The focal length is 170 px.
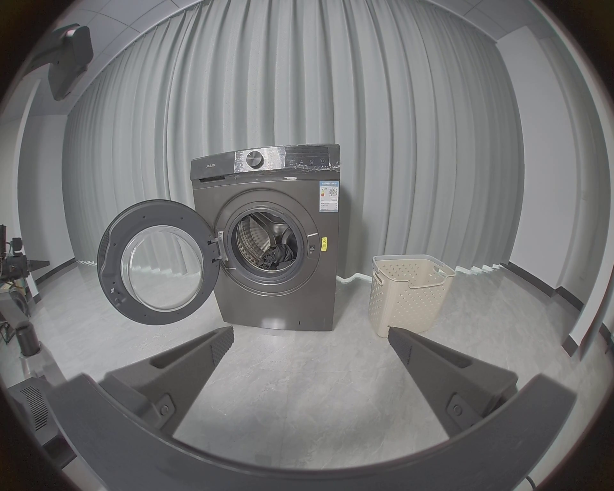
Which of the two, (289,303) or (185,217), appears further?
(289,303)

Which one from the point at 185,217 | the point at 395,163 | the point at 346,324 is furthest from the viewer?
the point at 395,163

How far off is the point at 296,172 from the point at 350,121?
73.2cm

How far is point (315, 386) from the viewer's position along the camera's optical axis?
0.516 metres

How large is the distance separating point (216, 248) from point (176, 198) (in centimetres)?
90.6

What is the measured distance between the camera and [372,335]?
748 millimetres

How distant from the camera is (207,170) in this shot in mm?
552

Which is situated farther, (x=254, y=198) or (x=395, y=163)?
(x=395, y=163)

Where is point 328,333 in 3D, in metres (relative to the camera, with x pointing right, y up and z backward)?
(0.109, -0.453, -0.784)

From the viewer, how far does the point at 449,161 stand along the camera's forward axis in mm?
932

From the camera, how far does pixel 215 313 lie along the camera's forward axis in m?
0.909

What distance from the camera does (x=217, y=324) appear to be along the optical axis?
81.6cm

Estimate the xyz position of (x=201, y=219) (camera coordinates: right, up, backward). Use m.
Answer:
(-0.395, 0.094, -0.558)

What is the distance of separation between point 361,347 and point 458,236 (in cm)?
127.4

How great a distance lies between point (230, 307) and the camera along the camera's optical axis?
0.771 meters

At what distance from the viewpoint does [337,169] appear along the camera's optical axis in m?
0.527

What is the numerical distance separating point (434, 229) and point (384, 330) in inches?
37.26

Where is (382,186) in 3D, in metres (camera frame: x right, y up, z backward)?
(0.524, 0.404, -1.054)

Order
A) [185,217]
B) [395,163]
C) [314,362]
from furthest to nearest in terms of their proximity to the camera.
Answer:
[395,163] → [314,362] → [185,217]

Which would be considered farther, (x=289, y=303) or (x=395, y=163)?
(x=395, y=163)

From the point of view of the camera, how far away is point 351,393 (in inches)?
18.80

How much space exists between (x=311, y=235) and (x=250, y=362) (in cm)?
61.6

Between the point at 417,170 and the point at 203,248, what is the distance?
138.4cm
